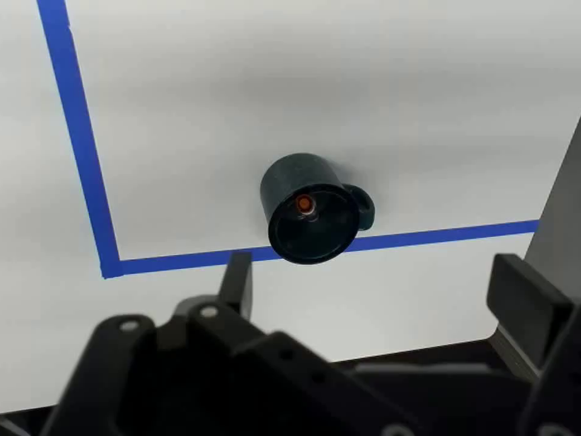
Operator: What's the camera depth reading for the spot at pixel (203, 195) in millimetres? Format: JSON
Robot: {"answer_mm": 534}
Operator: Looking from the camera, how much further away is the spot at pixel (380, 89) than the spot at pixel (149, 330) in millimetres? Format: JSON
Robot: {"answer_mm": 399}
Operator: Work out which of the spot at pixel (529, 134) and the spot at pixel (465, 45) is closer to the camera. Format: JSON
Robot: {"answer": "spot at pixel (465, 45)"}
Operator: Work out how far the spot at pixel (266, 25) is from the camera's viewpoint. Give it in millimetres. Format: JSON
Robot: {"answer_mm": 442}
Operator: How far is the spot at pixel (203, 195) to the spot at pixel (465, 45) in millimetres? Format: JSON
Robot: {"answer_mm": 343}
Operator: What is the distance between the camera and the spot at pixel (474, 31) in millimetres? Format: JSON
Robot: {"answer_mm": 488}
